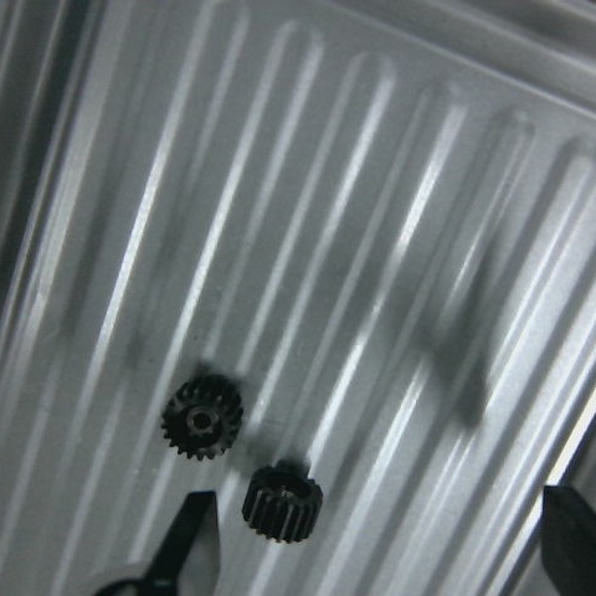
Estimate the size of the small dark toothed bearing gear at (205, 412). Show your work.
Actual size ≈ 2.3 cm
Edge pixels: (185, 452), (223, 377)
Apparent size = √((223 - 185)² + (452 - 377)²) = 84 px
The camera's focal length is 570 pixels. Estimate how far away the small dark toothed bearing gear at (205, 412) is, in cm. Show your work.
Distance from the camera = focal length · actual size / apparent size = 570 · 2.3 / 84 = 15.6 cm
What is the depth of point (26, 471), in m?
0.174
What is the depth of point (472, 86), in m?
0.149
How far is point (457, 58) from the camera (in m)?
0.148
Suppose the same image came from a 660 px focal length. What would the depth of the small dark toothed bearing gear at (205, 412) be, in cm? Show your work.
Distance from the camera = focal length · actual size / apparent size = 660 · 2.3 / 84 = 18.1 cm
